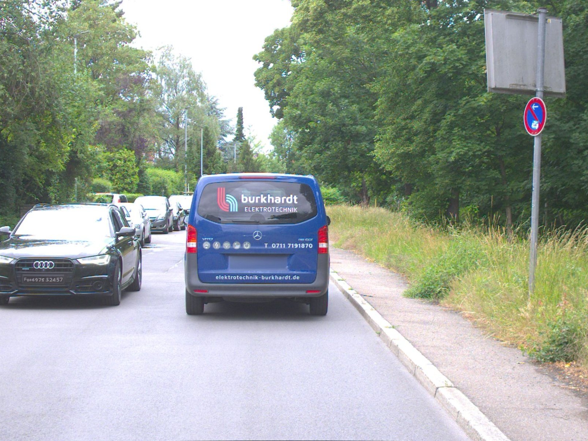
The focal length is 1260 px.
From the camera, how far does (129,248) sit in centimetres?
1853

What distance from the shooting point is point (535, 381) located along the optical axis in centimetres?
1032

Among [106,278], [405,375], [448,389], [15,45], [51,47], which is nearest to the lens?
[448,389]

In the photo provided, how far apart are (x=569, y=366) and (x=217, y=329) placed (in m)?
5.23

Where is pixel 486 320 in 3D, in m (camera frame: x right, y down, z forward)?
(2.38, 1.23, 15.64)

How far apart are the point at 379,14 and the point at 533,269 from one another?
75.7ft

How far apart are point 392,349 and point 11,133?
26.8m

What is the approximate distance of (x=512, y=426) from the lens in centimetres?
835

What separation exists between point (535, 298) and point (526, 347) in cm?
83

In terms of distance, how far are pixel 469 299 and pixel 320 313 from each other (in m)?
2.90

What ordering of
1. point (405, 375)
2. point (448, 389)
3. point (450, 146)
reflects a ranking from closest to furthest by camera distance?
point (448, 389) → point (405, 375) → point (450, 146)

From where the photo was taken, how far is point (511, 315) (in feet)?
46.6

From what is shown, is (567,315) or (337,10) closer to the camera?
(567,315)

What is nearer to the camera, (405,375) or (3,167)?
(405,375)

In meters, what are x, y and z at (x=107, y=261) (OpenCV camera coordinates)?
(-2.63, 0.57, 17.72)

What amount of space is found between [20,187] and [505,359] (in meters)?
27.6

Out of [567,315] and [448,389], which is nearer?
[448,389]

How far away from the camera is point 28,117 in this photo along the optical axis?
37.2m

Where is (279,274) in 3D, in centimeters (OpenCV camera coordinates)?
(-18, 65, 1522)

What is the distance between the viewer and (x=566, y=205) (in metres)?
45.0

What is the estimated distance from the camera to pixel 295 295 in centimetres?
1528

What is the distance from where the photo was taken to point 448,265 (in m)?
19.4

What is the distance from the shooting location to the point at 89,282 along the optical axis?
1753 centimetres
